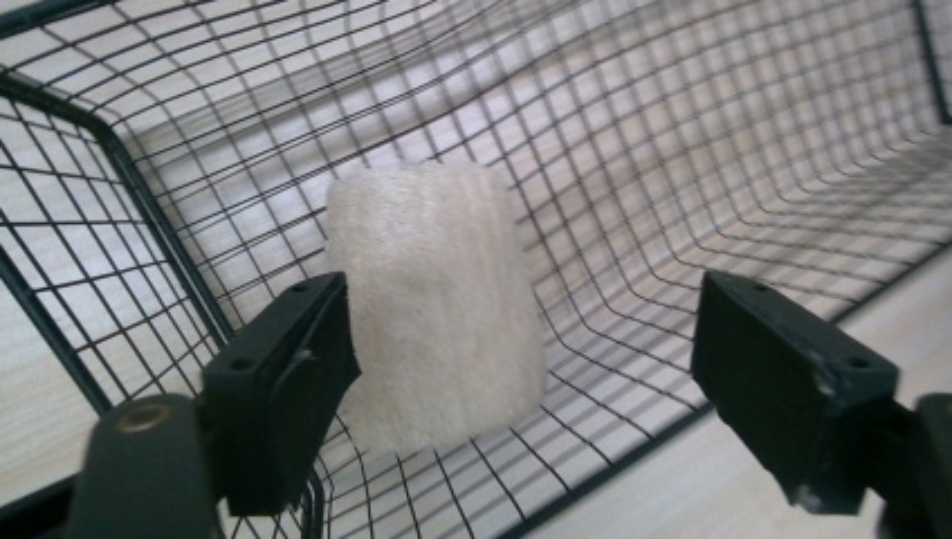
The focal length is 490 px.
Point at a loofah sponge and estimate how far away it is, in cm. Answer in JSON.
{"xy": [420, 227], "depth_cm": 13.0}
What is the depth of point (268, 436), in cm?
6.5
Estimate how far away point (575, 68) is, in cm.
19.8
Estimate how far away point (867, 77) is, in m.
0.24
